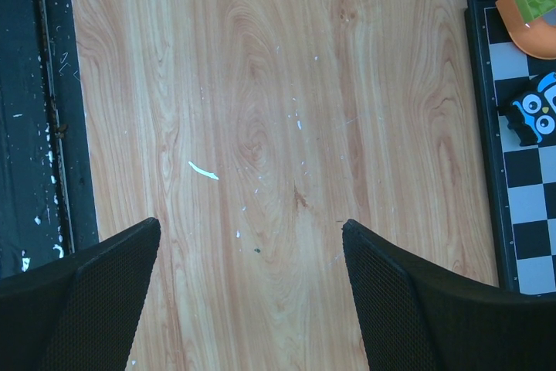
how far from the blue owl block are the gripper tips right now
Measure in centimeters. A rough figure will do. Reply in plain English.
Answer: Distance from the fingertips to the blue owl block: 32 cm.
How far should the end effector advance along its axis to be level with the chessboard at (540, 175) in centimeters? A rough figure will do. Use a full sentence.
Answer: The forward offset of the chessboard from the gripper's fingertips along the approach axis is 13 cm.
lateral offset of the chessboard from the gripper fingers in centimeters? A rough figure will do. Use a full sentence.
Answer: With respect to the gripper tips, the lateral displacement of the chessboard is 28 cm to the right.
